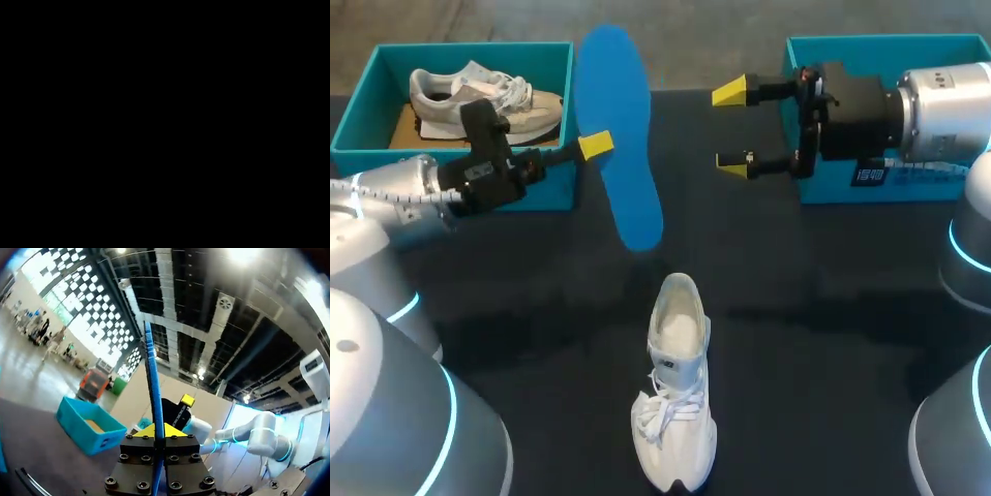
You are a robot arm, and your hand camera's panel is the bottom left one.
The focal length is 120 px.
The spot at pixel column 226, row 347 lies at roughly 6.21 meters from the camera.
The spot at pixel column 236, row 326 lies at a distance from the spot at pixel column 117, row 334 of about 7.89 meters.
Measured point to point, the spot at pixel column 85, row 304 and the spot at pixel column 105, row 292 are 1.68 meters apart.
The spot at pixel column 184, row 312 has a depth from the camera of 6.03 meters.
